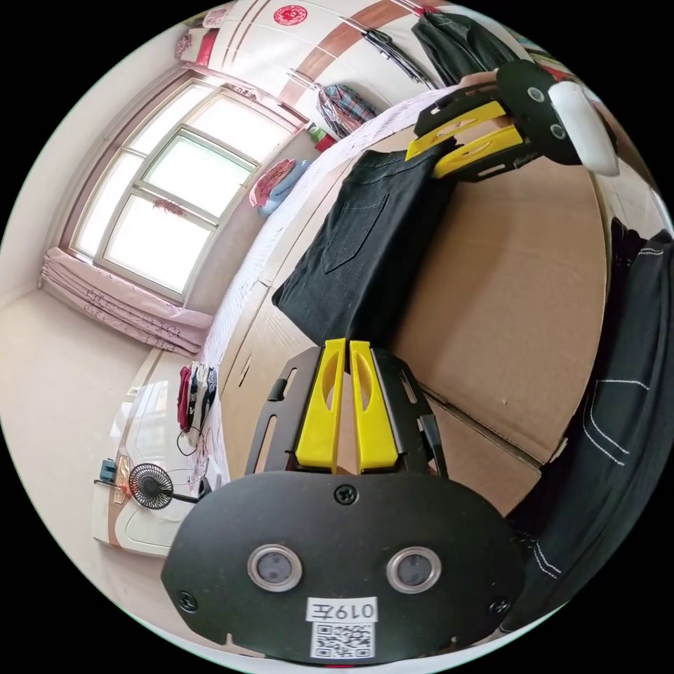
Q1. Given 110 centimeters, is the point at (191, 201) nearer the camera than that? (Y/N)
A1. N.

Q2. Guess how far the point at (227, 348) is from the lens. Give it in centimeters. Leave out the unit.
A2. 110.0

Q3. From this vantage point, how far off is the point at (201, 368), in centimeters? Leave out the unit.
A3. 125.9

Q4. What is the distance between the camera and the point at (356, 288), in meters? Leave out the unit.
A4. 0.295

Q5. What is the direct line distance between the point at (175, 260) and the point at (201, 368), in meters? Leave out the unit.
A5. 2.333

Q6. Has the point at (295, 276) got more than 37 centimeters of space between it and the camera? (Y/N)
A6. Y.

